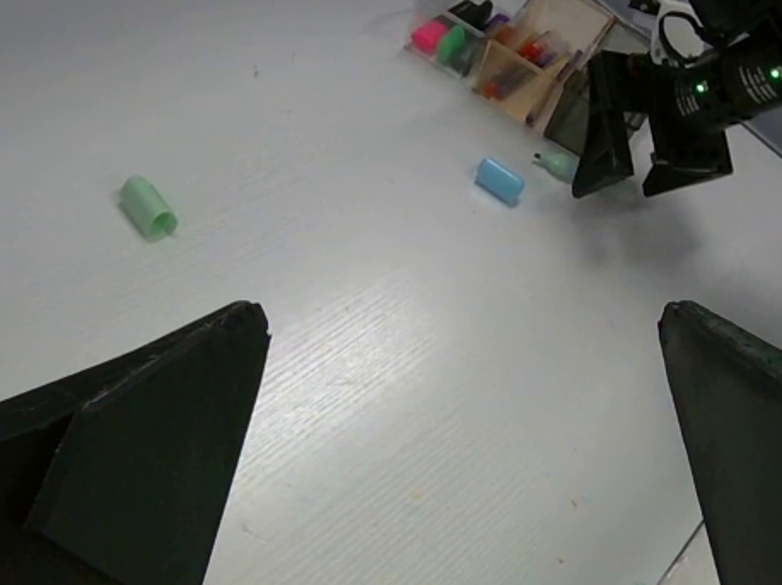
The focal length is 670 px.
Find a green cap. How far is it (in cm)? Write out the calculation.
Location: (144, 205)
Edges: (127, 182), (166, 234)
Size in pixels = √((166 − 127)² + (234 − 182)²) = 65 px
Physical size ≈ 4.3 cm
Depth = focal length × physical size / size in pixels = 670 × 4.3 / 65 = 44.3 cm
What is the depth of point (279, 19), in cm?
62.4
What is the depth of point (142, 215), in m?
0.443
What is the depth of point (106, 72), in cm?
51.8
